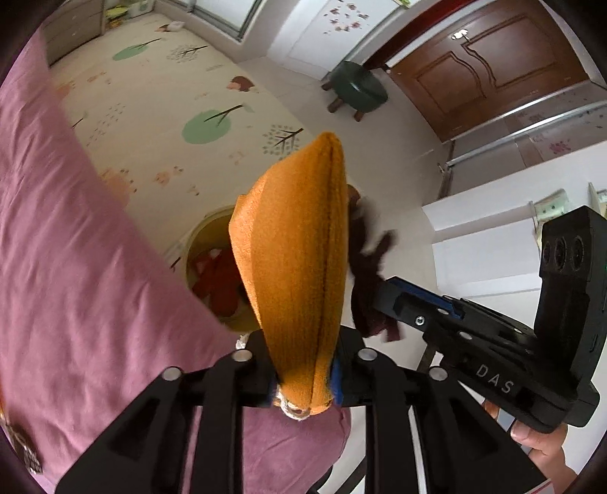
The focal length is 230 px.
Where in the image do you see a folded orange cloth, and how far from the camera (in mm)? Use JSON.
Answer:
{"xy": [296, 258], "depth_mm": 57}

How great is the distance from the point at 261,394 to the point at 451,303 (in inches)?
5.37

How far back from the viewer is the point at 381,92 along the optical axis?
102.0 cm

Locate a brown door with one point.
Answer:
[489,72]

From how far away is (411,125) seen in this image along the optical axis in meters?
1.610

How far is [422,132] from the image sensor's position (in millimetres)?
1708

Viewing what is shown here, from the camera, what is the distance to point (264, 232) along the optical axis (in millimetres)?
63

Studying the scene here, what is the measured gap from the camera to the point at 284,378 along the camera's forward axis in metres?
0.074

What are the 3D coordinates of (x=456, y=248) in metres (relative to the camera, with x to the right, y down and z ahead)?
(0.936, -0.033, 1.217)

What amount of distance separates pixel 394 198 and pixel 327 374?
4.335 feet

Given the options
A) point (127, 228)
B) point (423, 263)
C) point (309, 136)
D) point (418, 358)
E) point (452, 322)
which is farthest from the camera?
point (423, 263)

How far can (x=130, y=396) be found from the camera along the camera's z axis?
0.145 metres

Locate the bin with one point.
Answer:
(205,235)

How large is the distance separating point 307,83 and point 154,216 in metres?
1.100

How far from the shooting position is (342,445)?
238 mm

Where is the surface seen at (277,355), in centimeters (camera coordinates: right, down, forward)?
(-0.9, 3.4, 7.2)

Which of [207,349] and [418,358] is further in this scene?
[418,358]

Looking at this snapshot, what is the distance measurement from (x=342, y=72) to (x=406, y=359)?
1.588 metres

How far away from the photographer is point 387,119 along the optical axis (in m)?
1.420

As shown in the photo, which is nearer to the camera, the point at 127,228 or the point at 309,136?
the point at 127,228
